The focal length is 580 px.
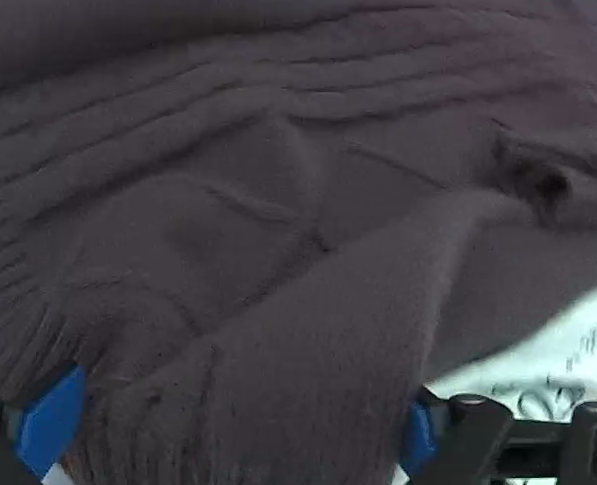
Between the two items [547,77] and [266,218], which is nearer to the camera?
[266,218]

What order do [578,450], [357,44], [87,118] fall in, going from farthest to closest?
[357,44] > [87,118] > [578,450]

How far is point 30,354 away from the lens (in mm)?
189

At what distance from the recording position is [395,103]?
1.016 feet

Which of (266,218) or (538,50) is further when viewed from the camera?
(538,50)

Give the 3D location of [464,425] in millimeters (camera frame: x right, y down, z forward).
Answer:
(30, 32, 96)

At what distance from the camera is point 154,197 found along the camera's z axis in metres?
0.24

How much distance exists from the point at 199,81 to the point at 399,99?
113mm

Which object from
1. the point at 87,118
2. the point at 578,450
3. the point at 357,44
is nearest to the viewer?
the point at 578,450

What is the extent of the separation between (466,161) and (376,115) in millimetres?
58

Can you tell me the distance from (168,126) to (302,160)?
2.51 inches

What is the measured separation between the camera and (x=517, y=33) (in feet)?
1.30

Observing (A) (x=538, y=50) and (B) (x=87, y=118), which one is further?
(A) (x=538, y=50)

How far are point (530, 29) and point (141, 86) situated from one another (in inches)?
12.42

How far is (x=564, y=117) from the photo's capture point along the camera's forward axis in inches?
14.81

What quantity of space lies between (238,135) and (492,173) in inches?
5.87

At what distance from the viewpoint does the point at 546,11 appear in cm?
44.5

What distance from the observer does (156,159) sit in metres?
0.24

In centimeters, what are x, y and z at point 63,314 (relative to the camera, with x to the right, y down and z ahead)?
(-8.6, 2.7, 20.0)

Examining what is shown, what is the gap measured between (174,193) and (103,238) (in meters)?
0.04

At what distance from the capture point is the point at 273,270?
24.1 centimetres

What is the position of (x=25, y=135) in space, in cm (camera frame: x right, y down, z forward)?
(-11.7, -4.8, 22.7)

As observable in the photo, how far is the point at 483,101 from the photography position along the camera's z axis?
1.136 feet
